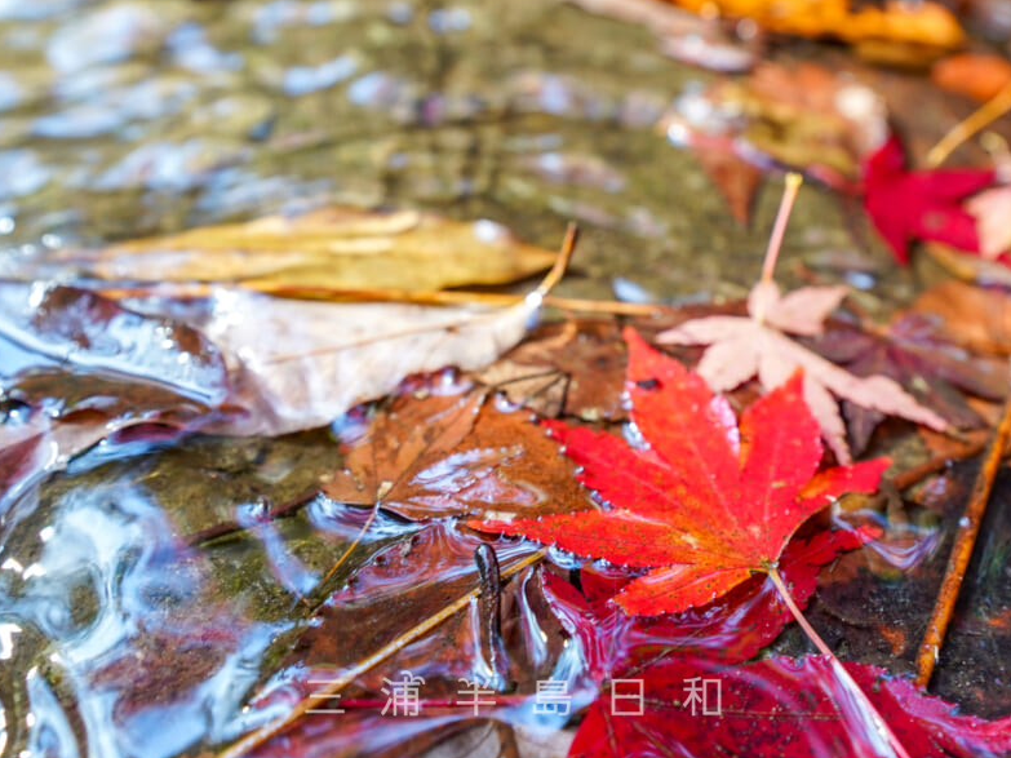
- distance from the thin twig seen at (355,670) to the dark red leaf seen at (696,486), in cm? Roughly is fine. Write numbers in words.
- five centimetres
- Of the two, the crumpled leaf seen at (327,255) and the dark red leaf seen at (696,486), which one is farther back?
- the crumpled leaf
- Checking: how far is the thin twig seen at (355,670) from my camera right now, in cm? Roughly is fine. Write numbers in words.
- twelve centimetres
